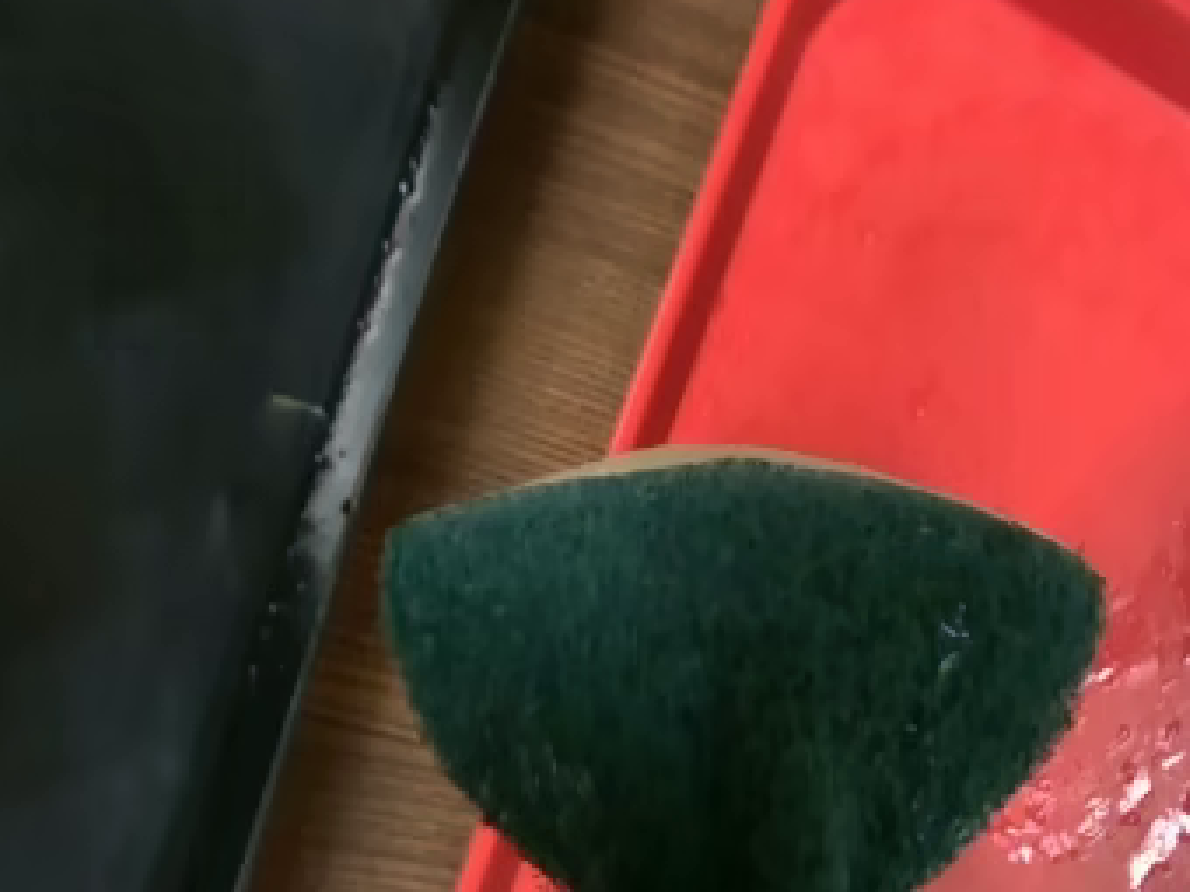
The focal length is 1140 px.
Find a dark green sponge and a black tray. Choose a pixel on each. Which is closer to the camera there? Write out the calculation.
Dark green sponge: at (743, 652), depth ≈ 7.6 cm
Black tray: at (138, 106), depth ≈ 18.6 cm
Compare the depths: 7.6 < 18.6
Answer: dark green sponge
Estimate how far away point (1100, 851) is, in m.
0.27
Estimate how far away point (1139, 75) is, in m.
0.25
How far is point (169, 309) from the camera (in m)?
0.19
